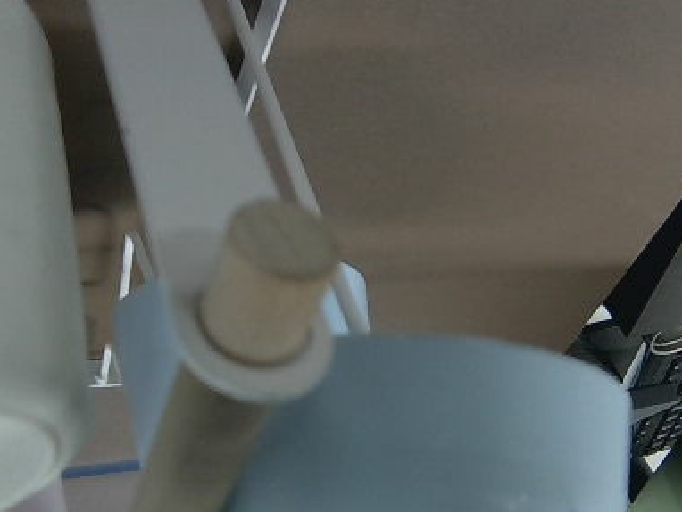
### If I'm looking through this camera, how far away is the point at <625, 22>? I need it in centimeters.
Around 31.9 centimeters

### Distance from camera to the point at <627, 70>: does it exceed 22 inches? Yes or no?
No

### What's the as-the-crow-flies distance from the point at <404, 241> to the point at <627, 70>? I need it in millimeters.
Around 115 millimeters

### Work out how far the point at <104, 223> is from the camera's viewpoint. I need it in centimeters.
Around 30.4 centimeters

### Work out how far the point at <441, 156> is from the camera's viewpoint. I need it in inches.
Around 13.3 inches

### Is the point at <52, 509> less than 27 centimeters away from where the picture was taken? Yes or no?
Yes

